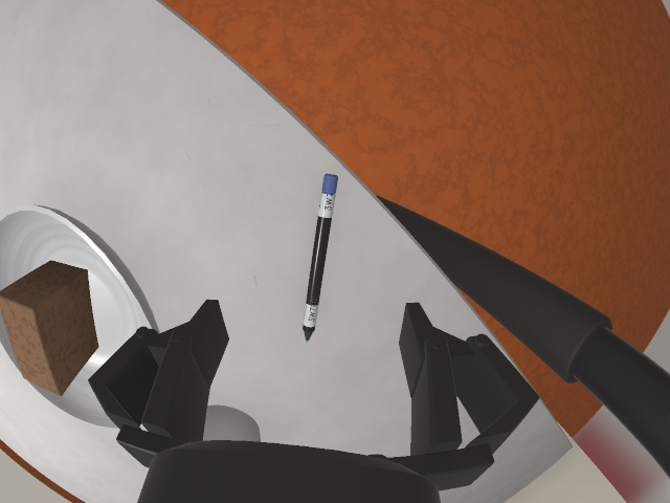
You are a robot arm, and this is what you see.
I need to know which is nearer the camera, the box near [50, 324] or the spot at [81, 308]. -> box near [50, 324]
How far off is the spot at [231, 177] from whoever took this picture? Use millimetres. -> 149
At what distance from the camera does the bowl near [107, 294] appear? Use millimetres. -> 152
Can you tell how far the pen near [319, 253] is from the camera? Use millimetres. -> 162
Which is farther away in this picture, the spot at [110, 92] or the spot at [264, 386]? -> spot at [264, 386]
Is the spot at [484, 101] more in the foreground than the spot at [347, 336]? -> No.
